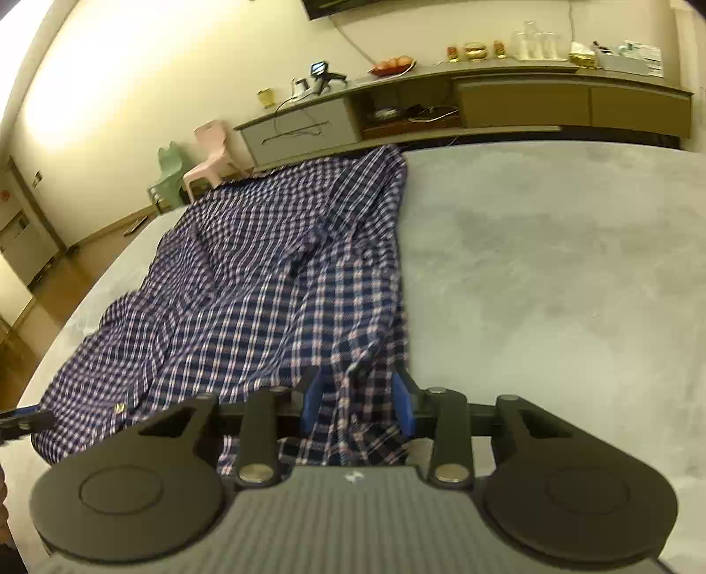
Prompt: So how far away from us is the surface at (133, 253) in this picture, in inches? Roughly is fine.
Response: Its depth is about 23 inches.

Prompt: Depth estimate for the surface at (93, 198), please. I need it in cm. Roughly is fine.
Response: Maybe 262 centimeters.

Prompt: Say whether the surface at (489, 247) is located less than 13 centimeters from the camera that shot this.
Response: No

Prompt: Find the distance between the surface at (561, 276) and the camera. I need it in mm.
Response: Looks like 219 millimeters.

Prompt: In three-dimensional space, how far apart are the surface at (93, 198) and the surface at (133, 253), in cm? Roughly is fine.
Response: About 335 centimeters.

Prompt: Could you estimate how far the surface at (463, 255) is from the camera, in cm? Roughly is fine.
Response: Roughly 27 centimeters from the viewpoint.

